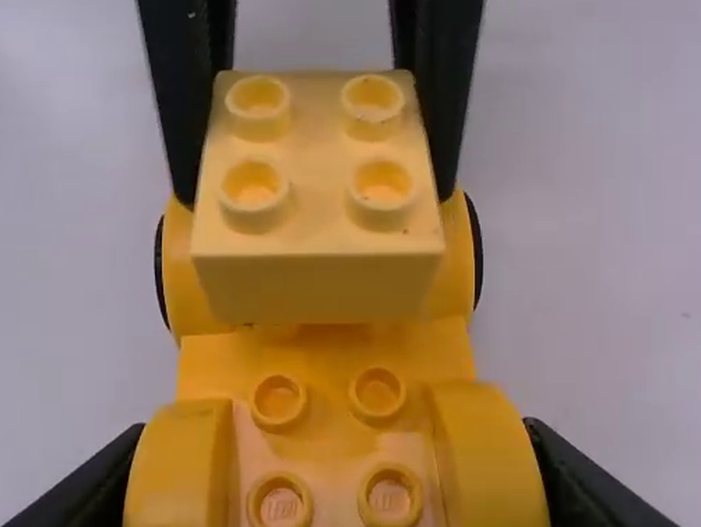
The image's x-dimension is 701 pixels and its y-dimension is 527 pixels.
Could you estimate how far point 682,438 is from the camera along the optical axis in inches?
4.27

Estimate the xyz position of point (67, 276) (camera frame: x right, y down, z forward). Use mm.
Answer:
(-69, 3, 131)

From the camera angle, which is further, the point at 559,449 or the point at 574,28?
the point at 574,28

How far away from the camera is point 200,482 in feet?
0.219

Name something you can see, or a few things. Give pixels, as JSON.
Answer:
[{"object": "black wheel", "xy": [479, 255]}]

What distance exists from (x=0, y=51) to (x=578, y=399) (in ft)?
0.681

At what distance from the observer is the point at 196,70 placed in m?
0.074

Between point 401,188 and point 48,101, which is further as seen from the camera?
point 48,101

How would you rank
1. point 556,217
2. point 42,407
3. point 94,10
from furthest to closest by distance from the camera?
point 94,10, point 556,217, point 42,407

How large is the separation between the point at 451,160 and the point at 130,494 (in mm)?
63

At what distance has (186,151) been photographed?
77 mm

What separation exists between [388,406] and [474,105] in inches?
4.36

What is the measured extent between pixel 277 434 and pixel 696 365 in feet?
0.300

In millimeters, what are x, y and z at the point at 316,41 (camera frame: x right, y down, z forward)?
(-12, -75, 182)

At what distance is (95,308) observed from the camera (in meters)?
0.126

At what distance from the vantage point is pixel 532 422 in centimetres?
9.0

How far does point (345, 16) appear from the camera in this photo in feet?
0.625

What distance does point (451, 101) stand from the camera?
0.258 ft
